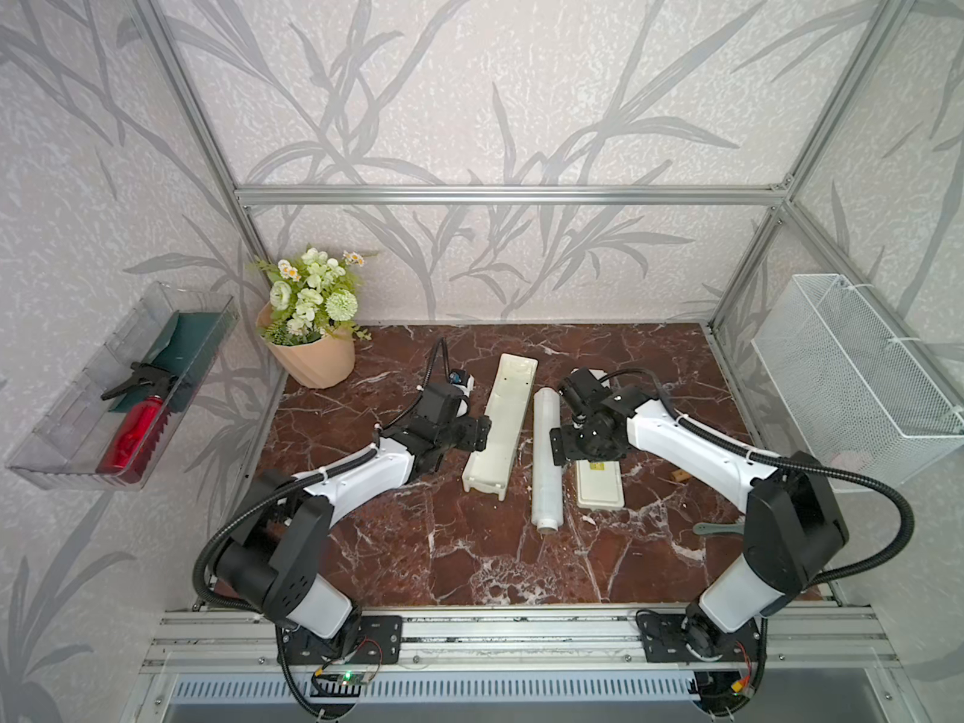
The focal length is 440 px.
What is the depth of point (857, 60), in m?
0.768
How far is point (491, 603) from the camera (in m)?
0.792
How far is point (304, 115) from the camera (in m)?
0.857
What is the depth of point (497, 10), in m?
0.733
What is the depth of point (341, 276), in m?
0.882
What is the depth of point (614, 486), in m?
0.900
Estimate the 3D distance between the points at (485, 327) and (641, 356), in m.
0.422
